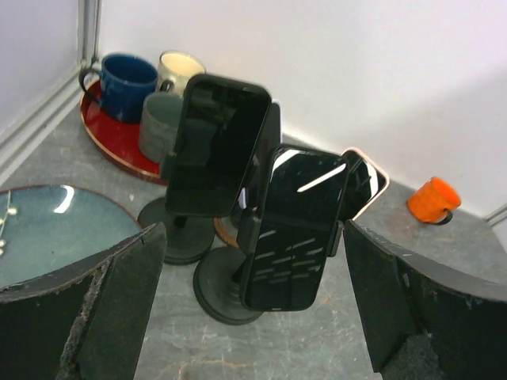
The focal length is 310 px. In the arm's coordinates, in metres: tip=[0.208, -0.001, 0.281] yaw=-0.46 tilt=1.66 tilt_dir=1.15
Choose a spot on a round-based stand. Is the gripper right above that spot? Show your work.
Round-based stand: at (215, 289)
Where the gripper would land: (149, 375)
Error right in the image ≈ 0.057 m
Error up in the image ≈ 0.101 m
Image right, in the arm's axes = (cos(yaw), sin(yaw)) = (cos(-0.46), sin(-0.46)) = (0.896, -0.444)
Image up, in the arm's axes = (-sin(yaw), cos(yaw)) = (0.444, 0.896)
Move = error right * image right + error up * image up = 0.057 * (0.896, -0.444) + 0.101 * (0.444, 0.896) = (0.096, 0.065) m
Goal = tip + move = (0.208, -0.001) + (0.096, 0.065) = (0.304, 0.064) m
Length of the move = sqrt(0.096^2 + 0.065^2) = 0.116 m
Lined up (within 0.02 m)? 0.116 >= 0.02, so no
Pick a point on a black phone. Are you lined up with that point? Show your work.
Black phone: at (298, 210)
Where the gripper would land: (149, 375)
Error right in the image ≈ 0.066 m
Error up in the image ≈ 0.083 m
Image right, in the arm's axes = (cos(yaw), sin(yaw)) = (cos(-0.46), sin(-0.46)) = (0.896, -0.444)
Image up, in the arm's axes = (-sin(yaw), cos(yaw)) = (0.444, 0.896)
Move = error right * image right + error up * image up = 0.066 * (0.896, -0.444) + 0.083 * (0.444, 0.896) = (0.096, 0.045) m
Goal = tip + move = (0.208, -0.001) + (0.096, 0.045) = (0.304, 0.044) m
Length of the move = sqrt(0.096^2 + 0.045^2) = 0.106 m
Lined up (within 0.02 m)? 0.106 >= 0.02, so no
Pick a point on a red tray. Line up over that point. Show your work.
Red tray: at (115, 138)
Where the gripper would land: (149, 375)
Error right in the image ≈ -0.139 m
Error up in the image ≈ 0.334 m
Image right, in the arm's axes = (cos(yaw), sin(yaw)) = (cos(-0.46), sin(-0.46)) = (0.896, -0.444)
Image up, in the arm's axes = (-sin(yaw), cos(yaw)) = (0.444, 0.896)
Move = error right * image right + error up * image up = -0.139 * (0.896, -0.444) + 0.334 * (0.444, 0.896) = (0.024, 0.361) m
Goal = tip + move = (0.208, -0.001) + (0.024, 0.361) = (0.232, 0.360) m
Length of the move = sqrt(0.024^2 + 0.361^2) = 0.362 m
Lined up to begin with (within 0.02 m)? 0.362 >= 0.02, so no
